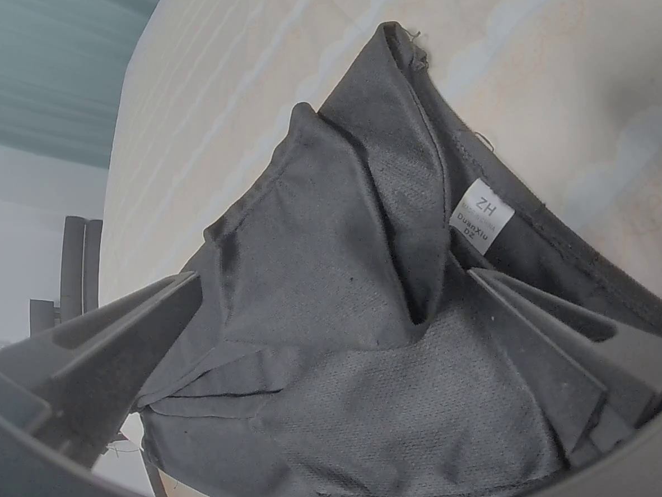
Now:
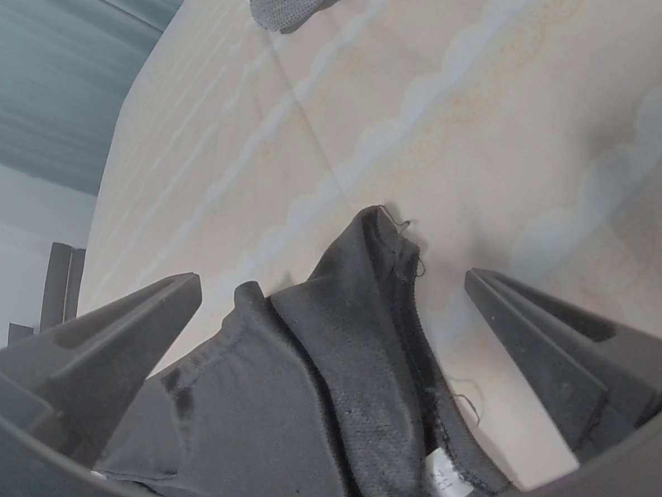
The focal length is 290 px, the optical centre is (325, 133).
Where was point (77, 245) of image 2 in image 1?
[91, 217]
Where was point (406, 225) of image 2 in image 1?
[416, 36]
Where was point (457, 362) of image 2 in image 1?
[465, 108]
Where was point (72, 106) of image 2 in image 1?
[76, 78]
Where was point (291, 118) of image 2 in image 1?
[315, 1]
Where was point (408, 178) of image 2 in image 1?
[411, 6]
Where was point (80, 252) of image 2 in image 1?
[95, 221]
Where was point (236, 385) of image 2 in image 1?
[281, 209]
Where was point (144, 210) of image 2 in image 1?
[171, 131]
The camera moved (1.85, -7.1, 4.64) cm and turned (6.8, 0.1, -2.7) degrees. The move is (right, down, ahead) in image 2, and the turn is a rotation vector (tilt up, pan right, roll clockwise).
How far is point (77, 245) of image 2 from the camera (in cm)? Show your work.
In image 1: (91, 217)
Lens distortion: too large to triangulate
Estimated depth ≈ 172.8 cm
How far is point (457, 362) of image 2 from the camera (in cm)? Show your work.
In image 1: (465, 108)
Lens distortion: too large to triangulate
Estimated depth ≈ 7.7 cm
